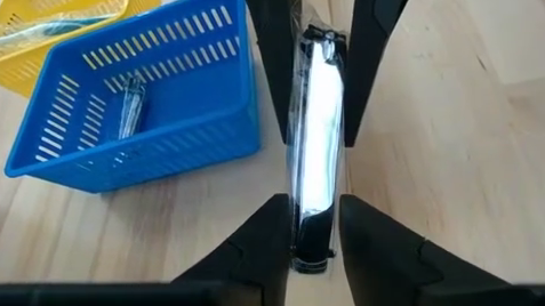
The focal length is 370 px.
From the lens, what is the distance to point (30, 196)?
28.3cm

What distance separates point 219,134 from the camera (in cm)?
20.4

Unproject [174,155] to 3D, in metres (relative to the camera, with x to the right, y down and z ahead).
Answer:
(-0.057, 0.002, 0.215)

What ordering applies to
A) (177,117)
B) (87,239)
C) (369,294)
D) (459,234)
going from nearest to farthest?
(369,294), (459,234), (87,239), (177,117)

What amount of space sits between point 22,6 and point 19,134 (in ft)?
0.676

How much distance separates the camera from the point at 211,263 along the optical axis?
6.7 centimetres

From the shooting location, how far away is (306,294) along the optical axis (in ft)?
0.600

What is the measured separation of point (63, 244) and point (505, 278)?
25.7cm

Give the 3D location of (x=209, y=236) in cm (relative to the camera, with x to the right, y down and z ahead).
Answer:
(-3.6, 4.9, 21.7)

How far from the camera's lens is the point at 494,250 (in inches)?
6.52

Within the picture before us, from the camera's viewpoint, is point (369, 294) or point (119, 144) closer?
point (369, 294)

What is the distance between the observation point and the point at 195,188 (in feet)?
0.779

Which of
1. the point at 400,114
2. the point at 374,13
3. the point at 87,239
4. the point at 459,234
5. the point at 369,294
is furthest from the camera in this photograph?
the point at 87,239

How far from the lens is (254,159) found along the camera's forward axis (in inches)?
9.25

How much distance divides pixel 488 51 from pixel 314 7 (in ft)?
0.435

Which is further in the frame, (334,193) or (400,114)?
(400,114)

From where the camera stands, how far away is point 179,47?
27.3 cm

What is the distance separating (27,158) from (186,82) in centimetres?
11.8

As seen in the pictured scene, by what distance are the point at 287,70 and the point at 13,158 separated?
0.613 feet

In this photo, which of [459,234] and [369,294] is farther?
[459,234]

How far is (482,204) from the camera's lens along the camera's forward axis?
0.582 feet

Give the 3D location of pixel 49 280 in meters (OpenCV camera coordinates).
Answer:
(-0.141, 0.081, 0.237)

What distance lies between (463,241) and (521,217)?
2.9 cm
